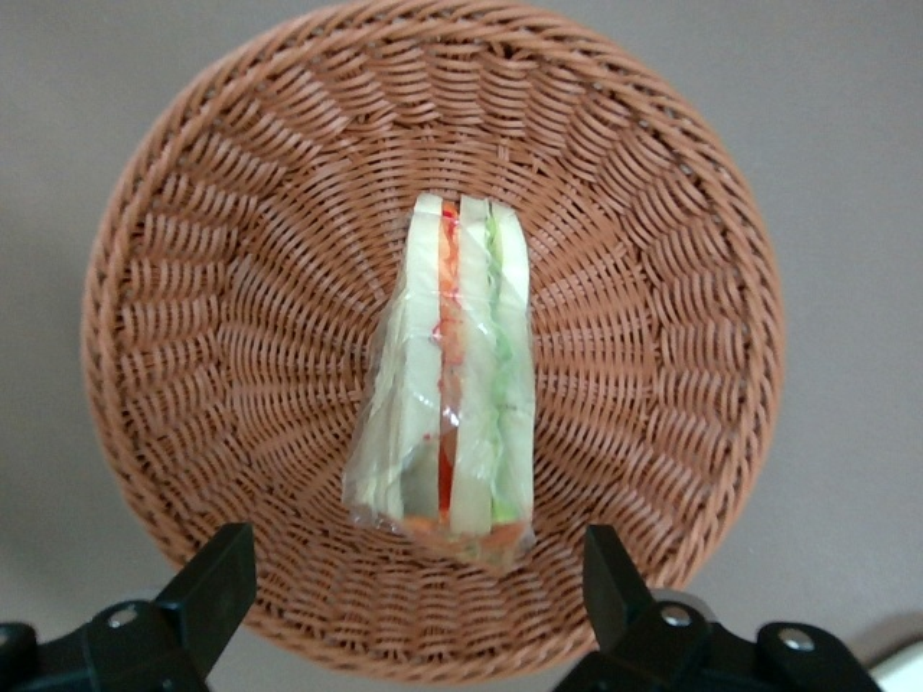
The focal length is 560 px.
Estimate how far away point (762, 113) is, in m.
0.261
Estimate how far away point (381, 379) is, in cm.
22.1
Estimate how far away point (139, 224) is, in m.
0.234
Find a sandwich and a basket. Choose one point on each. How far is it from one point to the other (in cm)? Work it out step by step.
Sandwich: at (453, 389), depth ≈ 18.6 cm
Basket: at (188, 287), depth ≈ 26.0 cm
Gap in the image plane ≈ 13.3 cm
Depth gap = 26.0 − 18.6 = 7.4 cm
Straight-line distance = √(gap in the image plane² + depth gap²) = √(13.3² + 7.4²) = 15.2 cm
